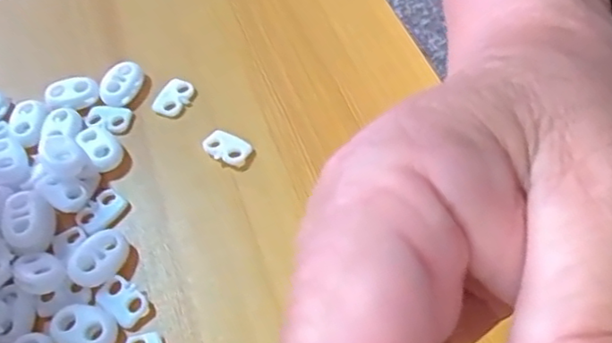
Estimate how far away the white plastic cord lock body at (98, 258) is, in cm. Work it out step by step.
Opposite edges: (122, 235), (74, 282)
Real size: about 2.3 cm
Size in the image = sqrt((122 - 74)^2 + (282 - 235)^2) = 67 px
Focal length: about 620 px
Depth = focal length * real size / size in the image = 620 * 2.3 / 67 = 21.3 cm
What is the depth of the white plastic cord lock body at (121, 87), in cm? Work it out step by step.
Opposite edges: (100, 83), (143, 83)
Real size: about 1.8 cm
Size in the image = 143 - 100 = 43 px
Depth = focal length * real size / size in the image = 620 * 1.8 / 43 = 26.0 cm
